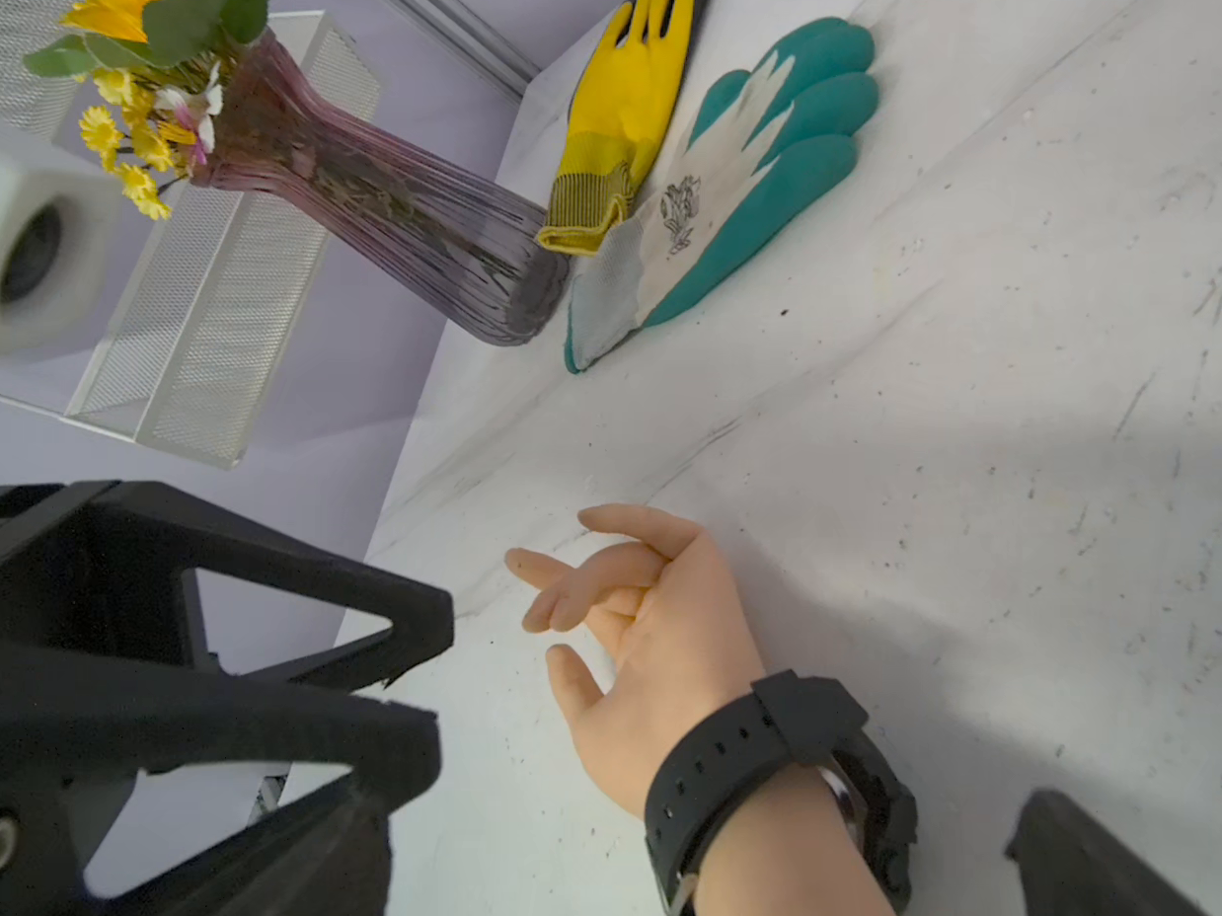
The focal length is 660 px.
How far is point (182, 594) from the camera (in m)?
0.154
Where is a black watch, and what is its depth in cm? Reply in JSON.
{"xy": [796, 720], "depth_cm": 17.0}
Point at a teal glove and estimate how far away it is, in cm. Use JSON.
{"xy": [769, 152], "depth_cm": 31.4}
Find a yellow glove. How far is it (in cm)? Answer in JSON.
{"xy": [631, 82], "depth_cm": 46.6}
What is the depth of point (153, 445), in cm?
43.7
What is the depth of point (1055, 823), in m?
0.086
